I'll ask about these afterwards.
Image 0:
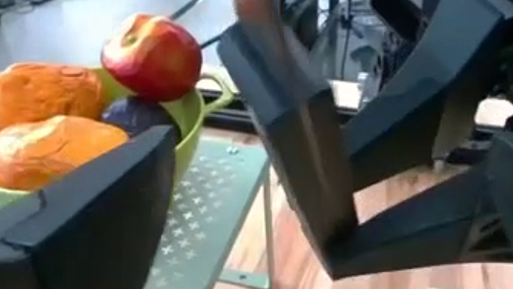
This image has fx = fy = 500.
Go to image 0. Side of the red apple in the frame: left.
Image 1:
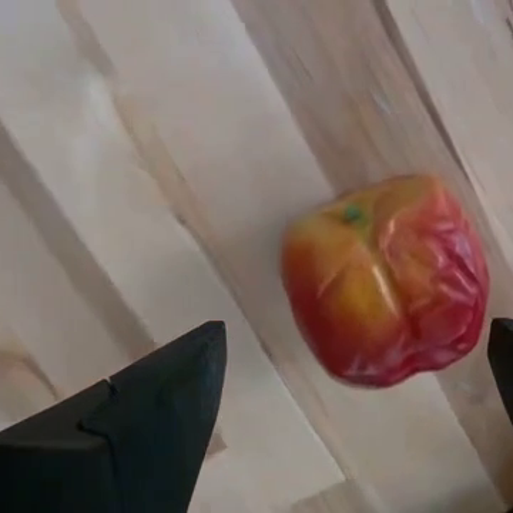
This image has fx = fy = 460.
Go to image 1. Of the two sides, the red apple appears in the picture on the right.
